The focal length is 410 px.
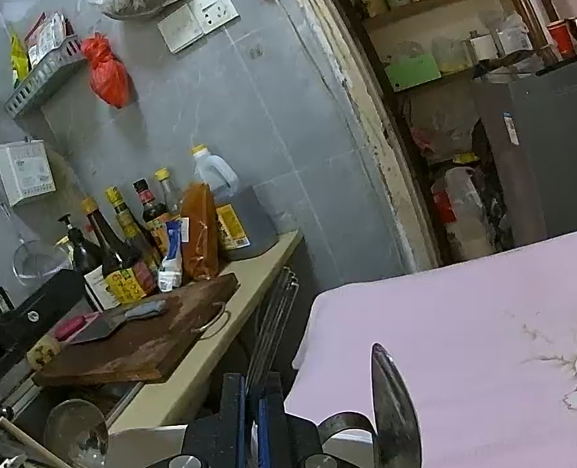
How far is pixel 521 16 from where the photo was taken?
146.4cm

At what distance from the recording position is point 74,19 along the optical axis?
2.677 feet

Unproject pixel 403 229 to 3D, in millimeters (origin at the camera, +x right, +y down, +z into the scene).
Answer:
(238, -12, 822)

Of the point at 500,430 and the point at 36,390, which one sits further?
the point at 36,390

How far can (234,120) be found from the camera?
823 millimetres

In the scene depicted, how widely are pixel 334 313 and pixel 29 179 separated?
77.2cm

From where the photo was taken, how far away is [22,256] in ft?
2.612

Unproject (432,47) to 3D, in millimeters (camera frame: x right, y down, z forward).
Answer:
(735, -945, 1792)

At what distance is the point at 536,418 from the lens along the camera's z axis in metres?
0.231

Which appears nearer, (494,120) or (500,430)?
(500,430)

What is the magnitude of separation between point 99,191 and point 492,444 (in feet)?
3.393

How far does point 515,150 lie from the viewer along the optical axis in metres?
1.110

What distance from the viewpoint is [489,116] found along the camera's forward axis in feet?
4.149

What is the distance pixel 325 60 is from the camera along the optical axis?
73.1 cm

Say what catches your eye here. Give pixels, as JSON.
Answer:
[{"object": "large metal spoon", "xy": [395, 430]}]

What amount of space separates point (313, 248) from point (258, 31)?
47.2 cm

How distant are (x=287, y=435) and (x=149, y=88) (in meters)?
0.901

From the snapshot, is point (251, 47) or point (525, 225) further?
point (525, 225)
